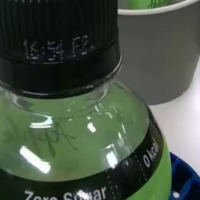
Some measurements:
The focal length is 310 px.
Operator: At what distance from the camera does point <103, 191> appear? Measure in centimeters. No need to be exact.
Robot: 9
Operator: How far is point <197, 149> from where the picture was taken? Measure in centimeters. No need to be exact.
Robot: 47
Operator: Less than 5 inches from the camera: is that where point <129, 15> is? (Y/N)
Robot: N
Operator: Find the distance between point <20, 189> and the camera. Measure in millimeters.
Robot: 88
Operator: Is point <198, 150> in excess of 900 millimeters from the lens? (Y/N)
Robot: N
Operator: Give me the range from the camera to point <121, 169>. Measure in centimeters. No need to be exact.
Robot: 9
